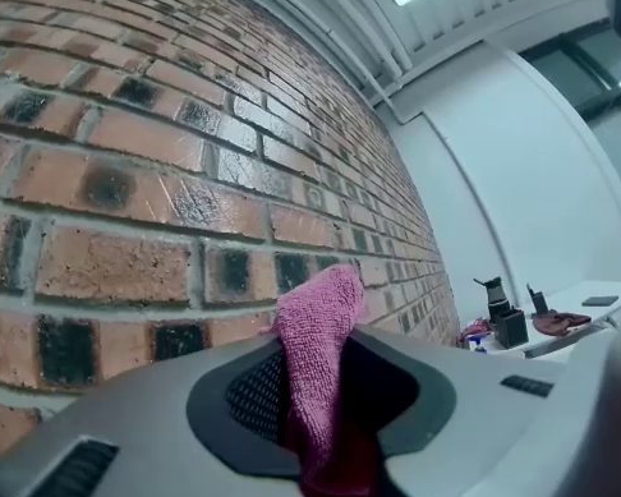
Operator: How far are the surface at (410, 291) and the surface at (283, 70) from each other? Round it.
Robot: 69 centimetres
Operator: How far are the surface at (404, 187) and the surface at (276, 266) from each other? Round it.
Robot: 102 centimetres
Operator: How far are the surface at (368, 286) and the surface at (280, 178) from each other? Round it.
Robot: 23 centimetres
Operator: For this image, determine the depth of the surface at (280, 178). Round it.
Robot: 25 centimetres
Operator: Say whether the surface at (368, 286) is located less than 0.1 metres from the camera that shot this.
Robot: No
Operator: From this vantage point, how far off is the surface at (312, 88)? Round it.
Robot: 49 centimetres
